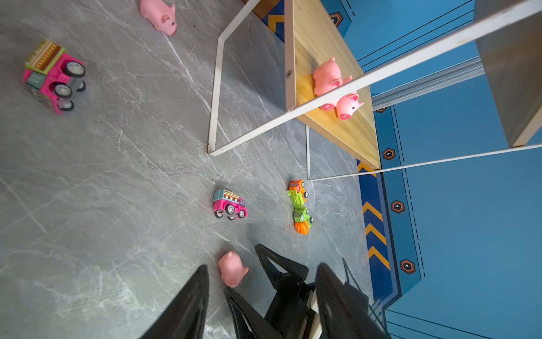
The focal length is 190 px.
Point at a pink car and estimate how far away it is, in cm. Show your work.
Pixel: (228, 202)
Edges: (214, 204), (244, 204)
Size in pixels = 244 - 214 = 30 px
Real size ≈ 4.5 cm
Distance from the camera = focal length × real size / size in pixels = 190 × 4.5 / 30 = 28.5 cm
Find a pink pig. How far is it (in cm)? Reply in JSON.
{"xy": [157, 14], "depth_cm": 24.0}
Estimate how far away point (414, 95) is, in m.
0.744
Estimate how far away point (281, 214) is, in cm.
38.8
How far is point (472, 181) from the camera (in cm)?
61.5
